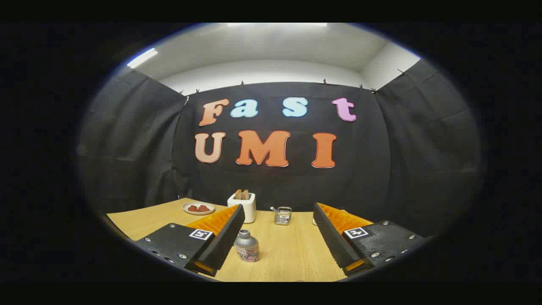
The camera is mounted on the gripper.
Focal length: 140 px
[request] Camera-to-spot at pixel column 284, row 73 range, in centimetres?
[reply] 134.5 cm.
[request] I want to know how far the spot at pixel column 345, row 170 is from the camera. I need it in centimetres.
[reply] 91.9 cm.
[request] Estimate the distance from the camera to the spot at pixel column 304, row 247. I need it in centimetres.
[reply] 45.8 cm.
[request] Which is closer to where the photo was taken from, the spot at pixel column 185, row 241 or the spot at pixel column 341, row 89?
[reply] The spot at pixel column 185, row 241.
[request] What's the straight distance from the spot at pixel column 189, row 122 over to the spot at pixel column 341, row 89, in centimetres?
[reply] 139.8 cm.
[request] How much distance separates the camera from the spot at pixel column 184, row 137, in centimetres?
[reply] 101.0 cm.
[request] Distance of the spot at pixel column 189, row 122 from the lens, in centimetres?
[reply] 103.8 cm.
